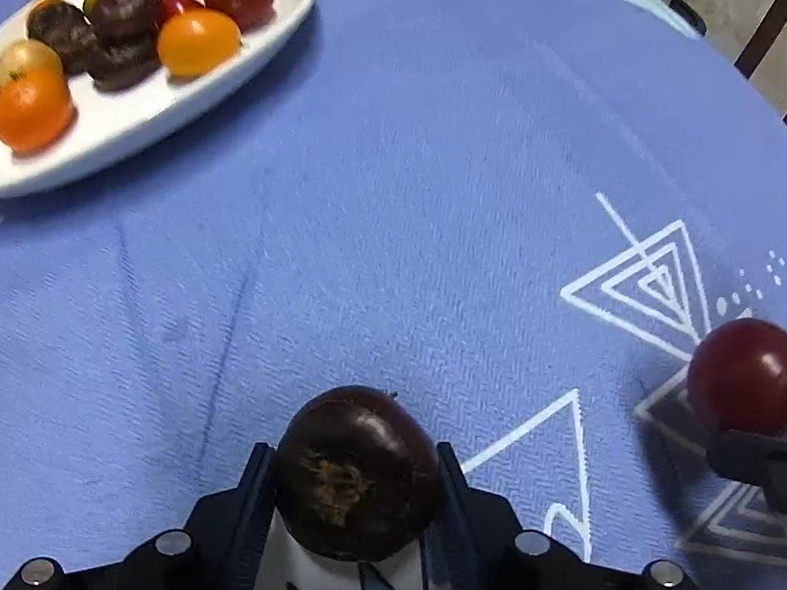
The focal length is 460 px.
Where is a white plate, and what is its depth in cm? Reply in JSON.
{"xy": [154, 110], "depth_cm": 14.8}
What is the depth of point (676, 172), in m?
0.182
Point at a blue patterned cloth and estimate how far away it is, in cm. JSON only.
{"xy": [492, 195], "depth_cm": 17.5}
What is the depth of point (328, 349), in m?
0.153
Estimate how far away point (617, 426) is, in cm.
14.3
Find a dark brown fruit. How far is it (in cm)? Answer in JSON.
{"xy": [355, 464], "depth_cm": 10.0}
